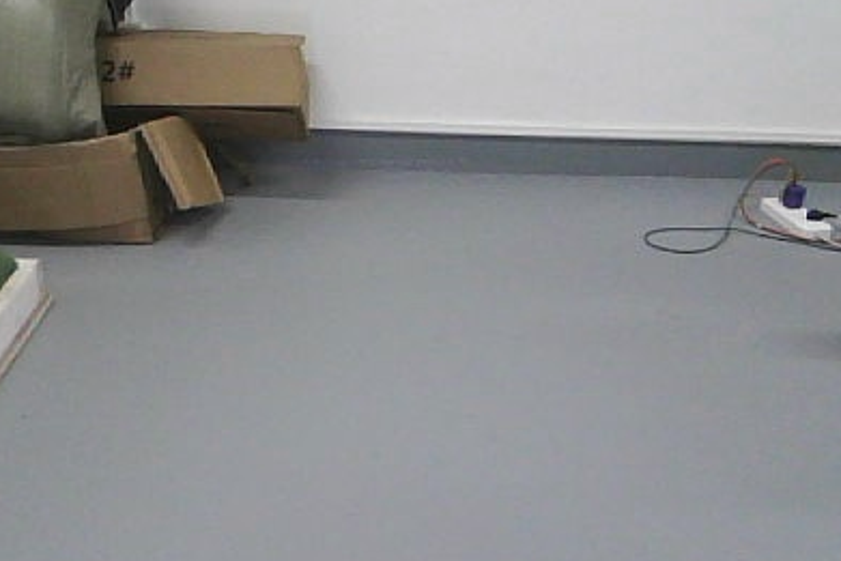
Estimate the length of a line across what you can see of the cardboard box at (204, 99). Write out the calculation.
True span ≈ 23.8 cm
Endpoints: (204, 33), (204, 136)
Span in the image = 136 − 33 = 103 px
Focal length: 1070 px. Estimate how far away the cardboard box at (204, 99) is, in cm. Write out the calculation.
Distance from the camera = focal length × true span ÷ span in the image = 1070 × 23.8 ÷ 103 = 247.2 cm
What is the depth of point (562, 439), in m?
1.799
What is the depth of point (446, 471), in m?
1.711
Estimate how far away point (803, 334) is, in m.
2.146
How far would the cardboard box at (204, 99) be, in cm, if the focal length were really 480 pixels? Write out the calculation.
Distance from the camera = focal length × true span ÷ span in the image = 480 × 23.8 ÷ 103 = 110.9 cm
